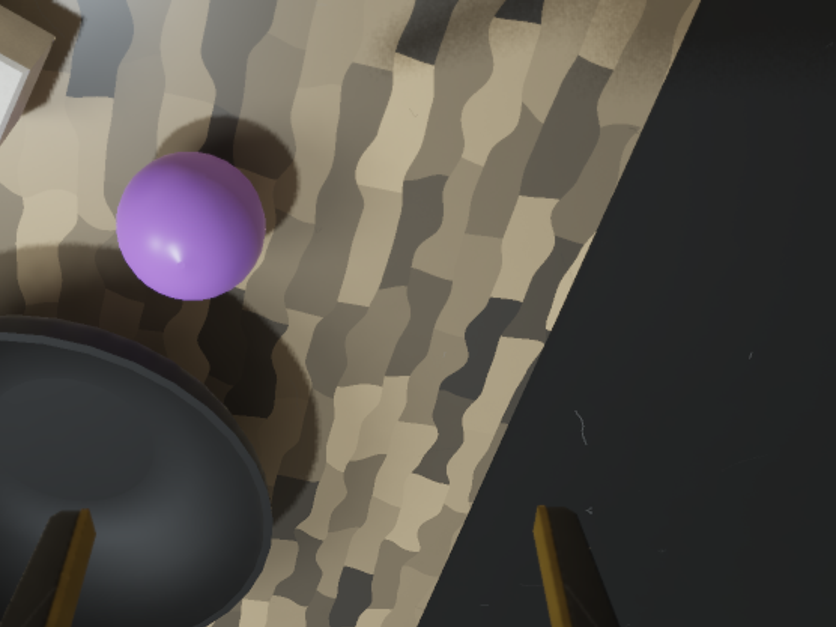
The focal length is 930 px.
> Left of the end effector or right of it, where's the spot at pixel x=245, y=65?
left
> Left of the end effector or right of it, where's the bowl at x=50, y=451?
left
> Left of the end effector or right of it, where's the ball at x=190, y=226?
left
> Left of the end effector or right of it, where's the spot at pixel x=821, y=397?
right
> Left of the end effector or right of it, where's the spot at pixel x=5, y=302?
left
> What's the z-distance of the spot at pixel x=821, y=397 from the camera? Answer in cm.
34.0 cm
